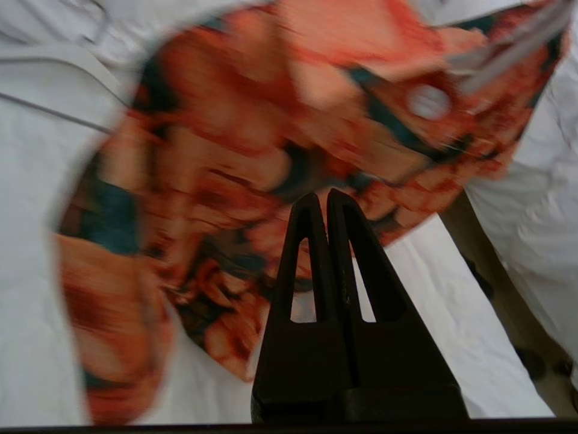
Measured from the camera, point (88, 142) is 699 mm away.
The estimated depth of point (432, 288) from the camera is 726 mm.
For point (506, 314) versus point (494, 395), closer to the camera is point (494, 395).
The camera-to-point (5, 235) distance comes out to 573 mm.
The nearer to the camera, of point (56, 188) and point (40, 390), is point (40, 390).
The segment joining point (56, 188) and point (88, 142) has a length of 109 mm.
